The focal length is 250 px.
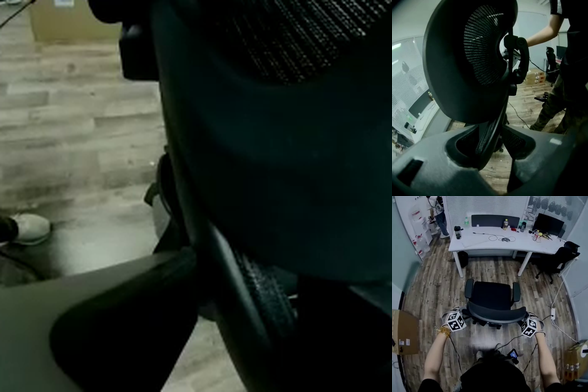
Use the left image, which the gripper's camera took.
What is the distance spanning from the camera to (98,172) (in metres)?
1.101

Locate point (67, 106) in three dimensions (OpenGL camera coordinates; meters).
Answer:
(-0.646, 0.407, -1.167)

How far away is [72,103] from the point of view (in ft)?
3.864

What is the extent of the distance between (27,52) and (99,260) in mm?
1193

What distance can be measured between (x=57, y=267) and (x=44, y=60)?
1065 millimetres

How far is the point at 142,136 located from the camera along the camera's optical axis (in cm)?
120.0

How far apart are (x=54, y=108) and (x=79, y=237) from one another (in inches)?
24.89

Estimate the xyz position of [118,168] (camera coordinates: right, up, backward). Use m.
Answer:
(-0.345, 0.113, -1.127)

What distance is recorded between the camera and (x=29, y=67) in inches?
46.47

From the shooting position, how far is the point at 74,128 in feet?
3.740

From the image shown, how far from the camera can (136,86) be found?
1.281 m

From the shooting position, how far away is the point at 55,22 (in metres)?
1.154

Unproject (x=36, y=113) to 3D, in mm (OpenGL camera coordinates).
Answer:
(-787, 355, -1120)

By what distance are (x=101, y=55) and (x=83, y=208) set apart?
2.870 feet

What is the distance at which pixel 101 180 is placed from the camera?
1095 millimetres

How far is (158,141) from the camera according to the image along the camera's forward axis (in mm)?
1207

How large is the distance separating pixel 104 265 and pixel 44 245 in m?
0.243
